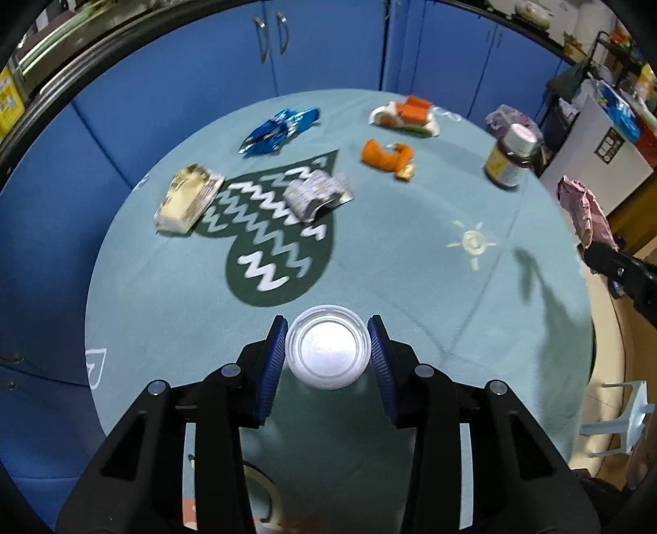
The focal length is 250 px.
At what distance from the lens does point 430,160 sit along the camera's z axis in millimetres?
238

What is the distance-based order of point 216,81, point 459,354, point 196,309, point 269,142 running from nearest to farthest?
point 459,354
point 196,309
point 269,142
point 216,81

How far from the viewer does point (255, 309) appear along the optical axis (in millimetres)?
175

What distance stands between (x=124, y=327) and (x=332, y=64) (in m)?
0.79

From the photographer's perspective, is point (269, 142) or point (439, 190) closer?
point (439, 190)

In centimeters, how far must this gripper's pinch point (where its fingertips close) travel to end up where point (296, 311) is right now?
4.8

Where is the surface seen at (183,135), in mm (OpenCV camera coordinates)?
(-238, -213, 329)

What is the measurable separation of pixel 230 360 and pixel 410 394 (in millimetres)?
133

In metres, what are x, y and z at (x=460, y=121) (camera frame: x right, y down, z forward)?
(0.188, -0.201, 0.280)

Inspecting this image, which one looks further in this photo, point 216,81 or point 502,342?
point 216,81

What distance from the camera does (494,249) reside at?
0.19 meters

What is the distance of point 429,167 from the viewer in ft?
0.76

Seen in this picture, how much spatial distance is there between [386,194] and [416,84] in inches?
57.12

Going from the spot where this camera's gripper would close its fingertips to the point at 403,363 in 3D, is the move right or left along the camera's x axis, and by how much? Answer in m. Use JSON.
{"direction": "right", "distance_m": 0.027}

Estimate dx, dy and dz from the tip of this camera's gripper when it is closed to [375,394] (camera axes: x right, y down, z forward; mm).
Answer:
(31, 49, 16)

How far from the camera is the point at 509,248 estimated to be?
0.619 feet

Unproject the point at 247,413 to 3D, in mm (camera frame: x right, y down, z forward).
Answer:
(-23, 43, 61)

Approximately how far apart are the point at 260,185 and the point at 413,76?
4.808 feet

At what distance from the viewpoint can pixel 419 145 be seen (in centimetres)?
25.0

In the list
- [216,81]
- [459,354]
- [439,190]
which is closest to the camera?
[459,354]

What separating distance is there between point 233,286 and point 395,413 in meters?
0.15

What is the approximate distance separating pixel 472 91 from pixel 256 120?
137.3cm

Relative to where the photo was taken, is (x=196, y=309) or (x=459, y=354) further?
(x=196, y=309)

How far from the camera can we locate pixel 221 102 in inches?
14.17

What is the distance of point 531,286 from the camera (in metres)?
0.17

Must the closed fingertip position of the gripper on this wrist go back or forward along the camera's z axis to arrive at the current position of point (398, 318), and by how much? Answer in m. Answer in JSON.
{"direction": "forward", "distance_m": 0.037}

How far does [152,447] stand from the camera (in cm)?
3.9
